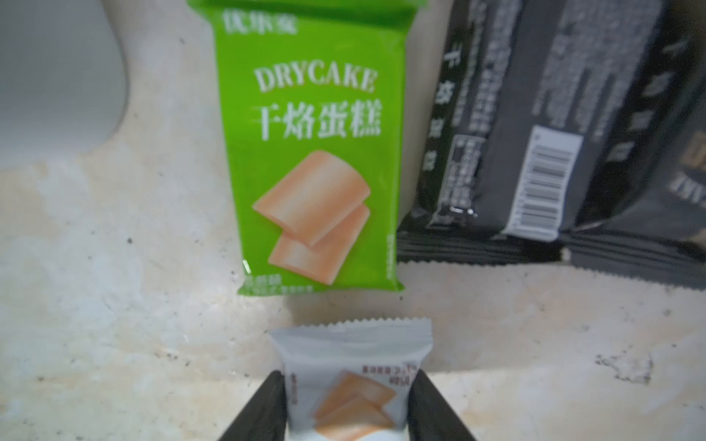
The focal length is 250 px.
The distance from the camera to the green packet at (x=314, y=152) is 61 mm.
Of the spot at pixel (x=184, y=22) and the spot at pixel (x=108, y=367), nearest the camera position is the spot at pixel (x=184, y=22).
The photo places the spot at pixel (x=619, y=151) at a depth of 65 mm.
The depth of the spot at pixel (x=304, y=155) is 61 mm.
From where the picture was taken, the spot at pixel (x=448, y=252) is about 69 mm away.
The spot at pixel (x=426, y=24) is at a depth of 65 mm.
